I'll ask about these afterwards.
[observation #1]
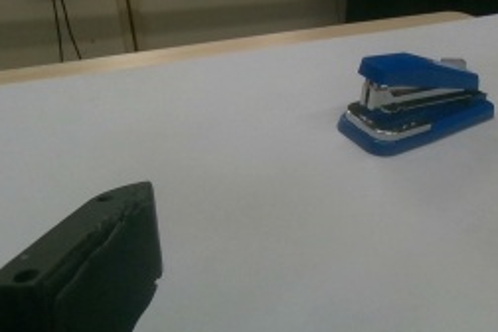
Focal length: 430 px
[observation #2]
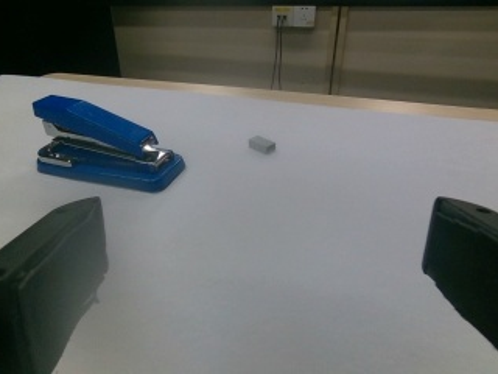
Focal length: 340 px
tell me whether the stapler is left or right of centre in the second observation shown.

Left

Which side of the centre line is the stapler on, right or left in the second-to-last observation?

Right

